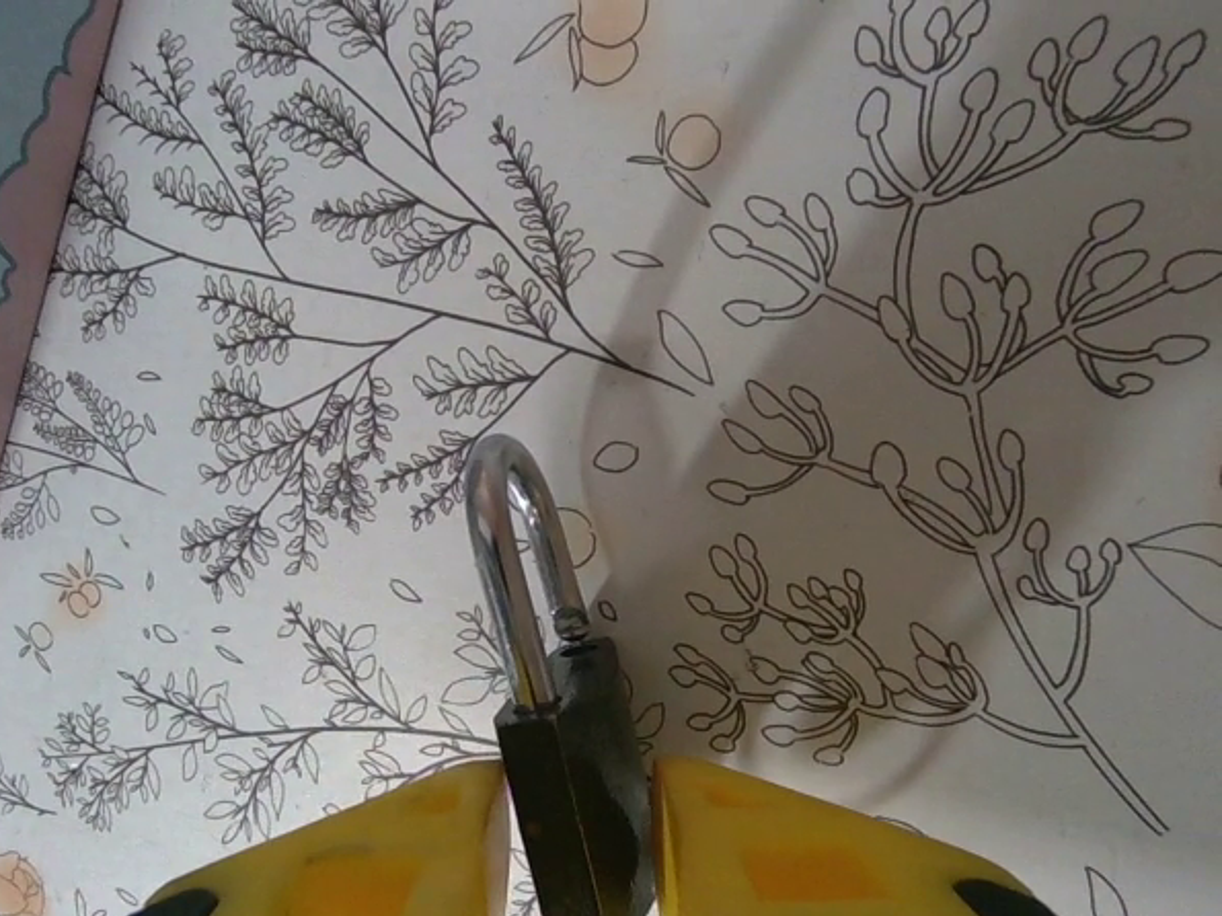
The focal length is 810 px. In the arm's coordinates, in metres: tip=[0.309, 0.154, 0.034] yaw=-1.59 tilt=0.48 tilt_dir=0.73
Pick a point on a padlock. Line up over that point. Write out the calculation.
Padlock: at (565, 791)
Going straight down, the gripper lands at: (581, 797)
Error right in the image ≈ -0.001 m
Error up in the image ≈ 0.002 m
Image right, in the arm's axes = (cos(yaw), sin(yaw)) = (cos(-1.59), sin(-1.59)) = (-0.019, -1.000)
Image up, in the arm's axes = (-sin(yaw), cos(yaw)) = (1.000, -0.019)
Move = error right × image right + error up × image up = -0.001 × (-0.019, -1.000) + 0.002 × (1.000, -0.019) = (0.002, 0.001) m
Goal = tip + move = (0.309, 0.154) + (0.002, 0.001) = (0.311, 0.155) m
Length of the move = √(0.002² + 0.001²) = 0.002 m
Lined up already (within 0.02 m)? 0.002 < 0.02, so yes
